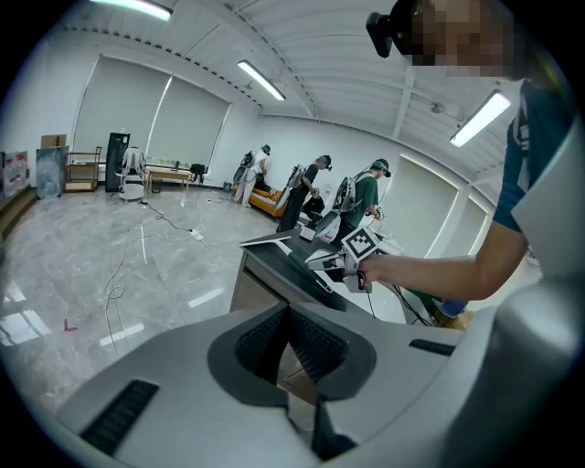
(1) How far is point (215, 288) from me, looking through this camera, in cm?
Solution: 109.0 cm
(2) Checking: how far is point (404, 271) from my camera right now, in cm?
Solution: 27.4 cm
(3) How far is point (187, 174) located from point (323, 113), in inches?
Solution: 141.0 in
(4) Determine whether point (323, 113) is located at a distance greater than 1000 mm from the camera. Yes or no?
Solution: Yes
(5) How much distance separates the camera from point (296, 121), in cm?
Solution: 323.3 cm
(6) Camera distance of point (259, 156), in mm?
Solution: 3137 mm
